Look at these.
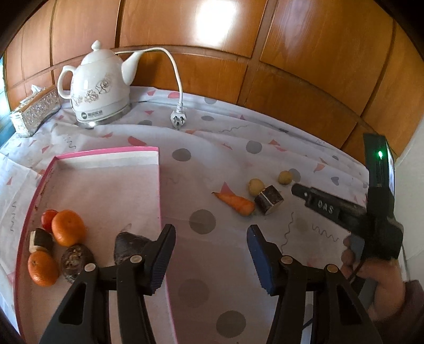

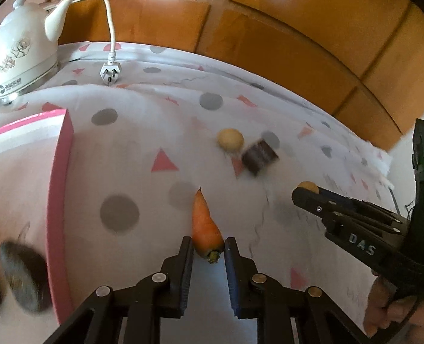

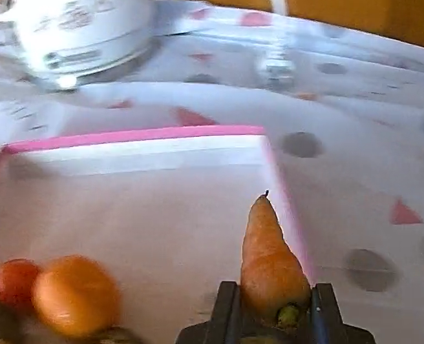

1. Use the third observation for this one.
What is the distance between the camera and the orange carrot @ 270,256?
118 mm
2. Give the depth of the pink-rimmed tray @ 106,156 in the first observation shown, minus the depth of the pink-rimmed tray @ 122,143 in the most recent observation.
-63 mm
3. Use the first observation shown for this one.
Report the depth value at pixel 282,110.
380 mm
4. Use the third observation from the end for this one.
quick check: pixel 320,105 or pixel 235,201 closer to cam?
Pixel 235,201
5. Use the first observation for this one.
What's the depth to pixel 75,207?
154 mm
